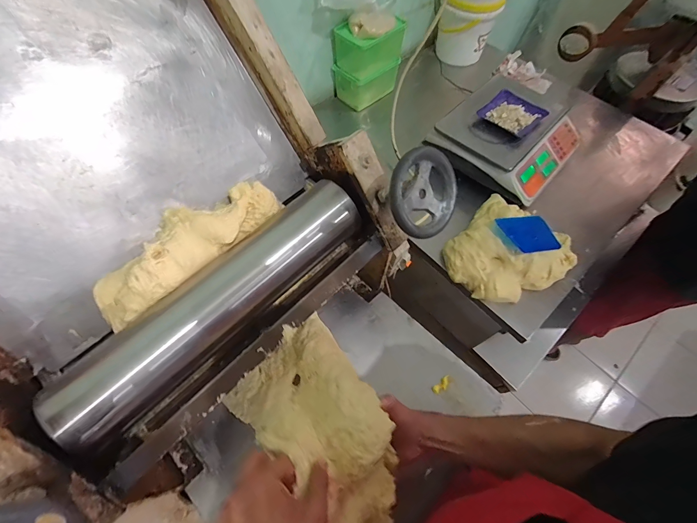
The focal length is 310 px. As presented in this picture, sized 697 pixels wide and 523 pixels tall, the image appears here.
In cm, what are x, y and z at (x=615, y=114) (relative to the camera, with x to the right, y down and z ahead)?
(87.4, -48.2, 103.0)

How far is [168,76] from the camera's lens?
48.1 cm

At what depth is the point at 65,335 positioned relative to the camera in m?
0.456

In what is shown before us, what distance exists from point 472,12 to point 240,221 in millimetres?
1000

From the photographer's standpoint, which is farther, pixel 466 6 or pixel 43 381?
pixel 466 6

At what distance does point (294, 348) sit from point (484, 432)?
0.318 m

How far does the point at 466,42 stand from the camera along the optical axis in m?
1.071

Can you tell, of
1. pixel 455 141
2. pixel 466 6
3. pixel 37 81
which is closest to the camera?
pixel 37 81

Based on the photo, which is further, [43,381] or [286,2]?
[286,2]

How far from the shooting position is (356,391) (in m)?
0.450

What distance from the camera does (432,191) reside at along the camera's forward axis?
0.458 m

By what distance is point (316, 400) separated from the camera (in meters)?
0.475

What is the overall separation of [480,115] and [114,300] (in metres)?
0.922

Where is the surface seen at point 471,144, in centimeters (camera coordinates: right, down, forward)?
(31.9, -30.3, 81.4)

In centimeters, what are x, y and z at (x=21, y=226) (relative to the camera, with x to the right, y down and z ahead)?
(-43.7, -4.7, 42.0)

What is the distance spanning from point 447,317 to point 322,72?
32.63 inches

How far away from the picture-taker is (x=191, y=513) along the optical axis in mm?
608

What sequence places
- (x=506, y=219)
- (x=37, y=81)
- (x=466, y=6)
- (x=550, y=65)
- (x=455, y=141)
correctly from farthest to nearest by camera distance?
(x=550, y=65) → (x=466, y=6) → (x=455, y=141) → (x=506, y=219) → (x=37, y=81)

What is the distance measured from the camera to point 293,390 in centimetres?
50.1

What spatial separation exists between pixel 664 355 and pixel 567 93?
1.338 metres

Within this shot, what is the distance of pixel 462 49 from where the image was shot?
3.596 feet

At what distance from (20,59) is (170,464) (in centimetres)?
68.8

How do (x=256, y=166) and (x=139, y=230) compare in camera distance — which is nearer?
(x=139, y=230)
